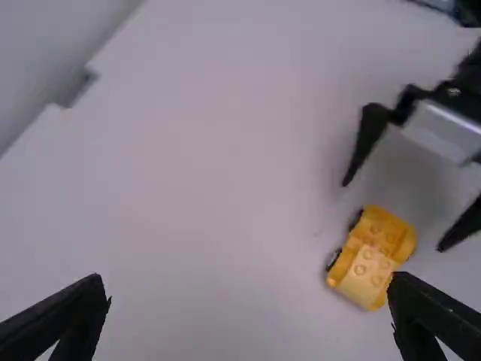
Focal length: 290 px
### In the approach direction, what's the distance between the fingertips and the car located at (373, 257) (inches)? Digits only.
5.5

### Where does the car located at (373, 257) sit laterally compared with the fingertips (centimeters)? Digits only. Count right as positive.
11.4

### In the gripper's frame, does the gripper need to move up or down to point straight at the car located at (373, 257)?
down

